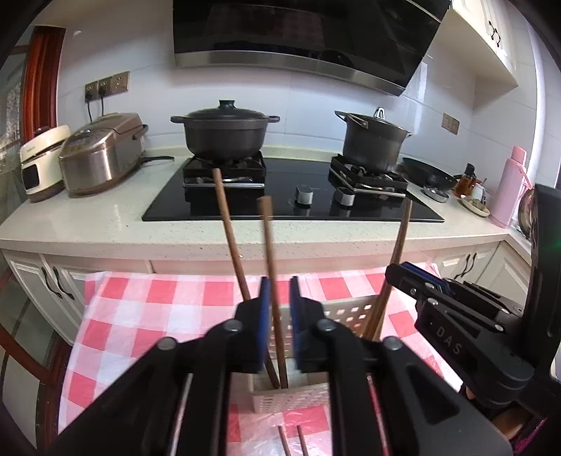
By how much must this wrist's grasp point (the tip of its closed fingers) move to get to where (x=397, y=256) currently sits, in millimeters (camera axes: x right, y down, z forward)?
(118, -9, 63)

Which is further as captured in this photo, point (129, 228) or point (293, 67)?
point (293, 67)

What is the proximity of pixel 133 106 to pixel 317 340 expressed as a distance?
0.995 m

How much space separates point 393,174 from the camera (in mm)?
627

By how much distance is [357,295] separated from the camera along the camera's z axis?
397 millimetres

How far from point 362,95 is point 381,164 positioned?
44.2 cm

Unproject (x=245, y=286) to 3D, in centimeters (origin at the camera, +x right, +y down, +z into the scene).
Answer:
(-2.8, 4.6, 17.2)

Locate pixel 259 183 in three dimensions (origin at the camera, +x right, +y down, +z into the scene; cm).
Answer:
(-5.1, -11.8, 53.5)

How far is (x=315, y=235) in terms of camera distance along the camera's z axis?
39.3 centimetres

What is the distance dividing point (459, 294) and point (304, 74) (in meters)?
0.879

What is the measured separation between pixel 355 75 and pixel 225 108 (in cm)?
53.2

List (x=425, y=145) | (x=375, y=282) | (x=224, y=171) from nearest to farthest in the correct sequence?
(x=375, y=282)
(x=224, y=171)
(x=425, y=145)

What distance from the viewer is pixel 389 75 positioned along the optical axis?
60.8 cm

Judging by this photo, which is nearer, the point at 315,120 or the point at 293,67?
the point at 293,67

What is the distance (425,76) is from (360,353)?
4.191ft

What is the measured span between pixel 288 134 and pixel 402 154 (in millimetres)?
614

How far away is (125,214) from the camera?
387 mm

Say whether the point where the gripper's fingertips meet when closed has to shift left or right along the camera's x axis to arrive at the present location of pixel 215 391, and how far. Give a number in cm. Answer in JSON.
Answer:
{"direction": "left", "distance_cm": 1.7}

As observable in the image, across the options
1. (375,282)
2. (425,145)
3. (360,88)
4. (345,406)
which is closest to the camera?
(345,406)

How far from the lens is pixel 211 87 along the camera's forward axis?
0.668m

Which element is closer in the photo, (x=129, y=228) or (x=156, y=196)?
(x=129, y=228)

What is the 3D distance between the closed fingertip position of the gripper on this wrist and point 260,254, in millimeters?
239

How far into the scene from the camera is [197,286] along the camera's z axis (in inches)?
14.94

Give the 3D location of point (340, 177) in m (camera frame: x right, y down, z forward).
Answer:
(0.195, -0.171, 0.662)

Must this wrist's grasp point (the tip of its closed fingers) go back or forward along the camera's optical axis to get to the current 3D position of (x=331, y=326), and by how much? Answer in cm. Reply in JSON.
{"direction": "back", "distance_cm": 5.7}

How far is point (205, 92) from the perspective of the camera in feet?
2.215

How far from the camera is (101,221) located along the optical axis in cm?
35.6
